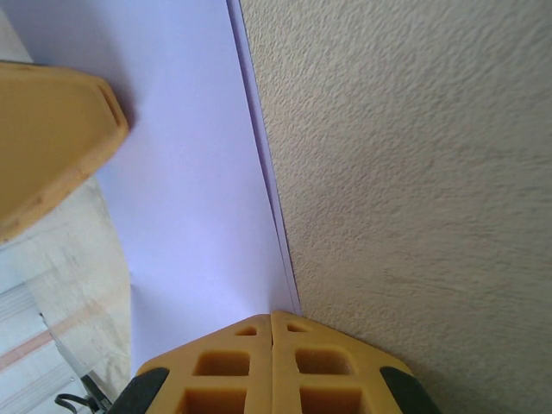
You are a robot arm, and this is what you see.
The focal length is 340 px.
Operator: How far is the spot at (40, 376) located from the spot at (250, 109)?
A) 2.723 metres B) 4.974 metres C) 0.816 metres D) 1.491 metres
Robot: C) 0.816 metres
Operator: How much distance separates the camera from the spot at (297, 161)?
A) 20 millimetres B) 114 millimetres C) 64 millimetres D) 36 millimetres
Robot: C) 64 millimetres
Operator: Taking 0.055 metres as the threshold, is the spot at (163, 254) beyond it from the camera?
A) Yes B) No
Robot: A) Yes
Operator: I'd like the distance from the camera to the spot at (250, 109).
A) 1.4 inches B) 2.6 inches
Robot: B) 2.6 inches
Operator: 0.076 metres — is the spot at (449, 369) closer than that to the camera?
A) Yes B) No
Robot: A) Yes
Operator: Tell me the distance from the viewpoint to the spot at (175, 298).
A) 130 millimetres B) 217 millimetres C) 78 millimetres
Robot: A) 130 millimetres
